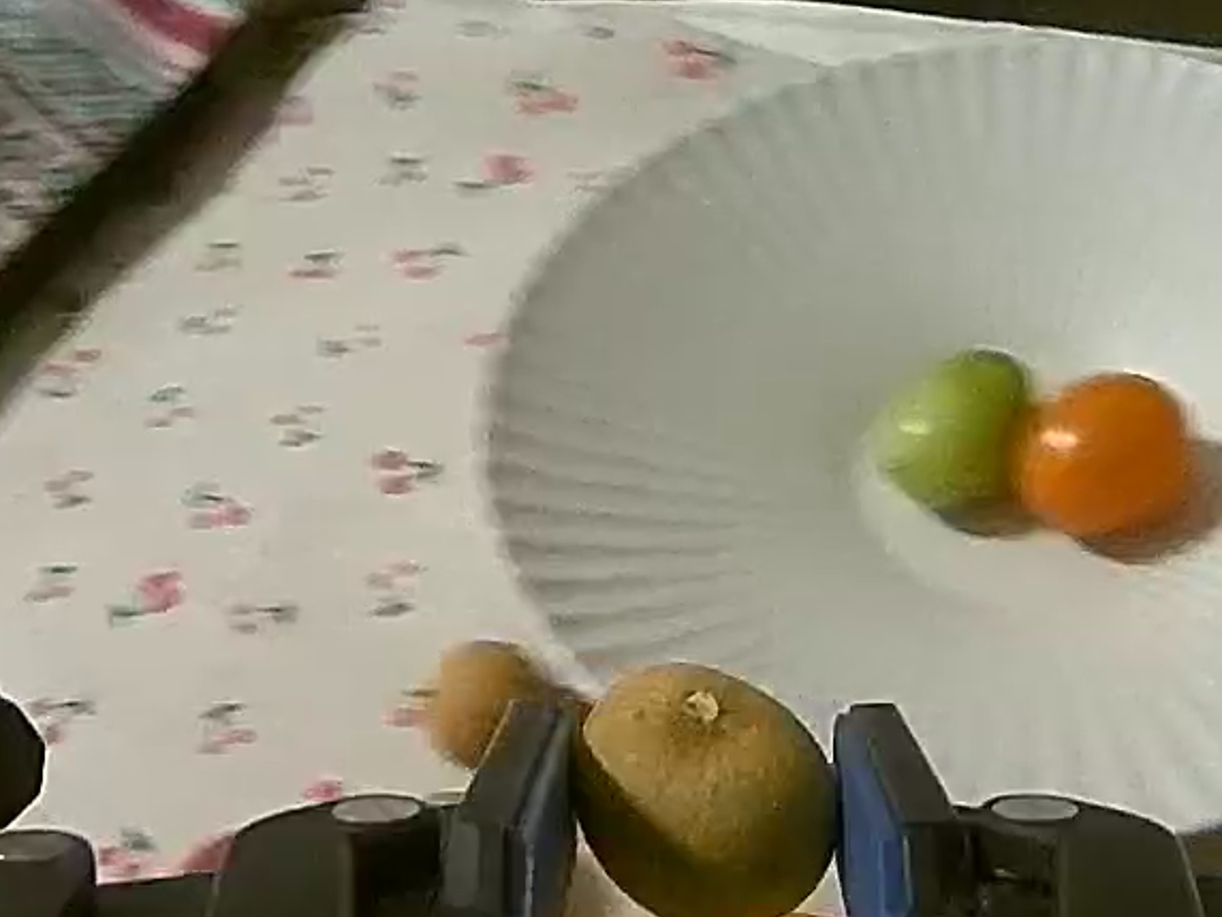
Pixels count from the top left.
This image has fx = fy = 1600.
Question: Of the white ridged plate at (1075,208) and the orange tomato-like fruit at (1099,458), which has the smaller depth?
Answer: orange tomato-like fruit

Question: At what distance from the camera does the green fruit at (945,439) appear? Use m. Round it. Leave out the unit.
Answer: 0.31

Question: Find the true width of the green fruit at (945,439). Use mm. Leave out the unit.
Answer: 27

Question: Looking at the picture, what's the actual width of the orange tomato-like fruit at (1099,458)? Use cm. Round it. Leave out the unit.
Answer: 4

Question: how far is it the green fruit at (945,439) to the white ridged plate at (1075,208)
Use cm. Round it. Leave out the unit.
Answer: 8

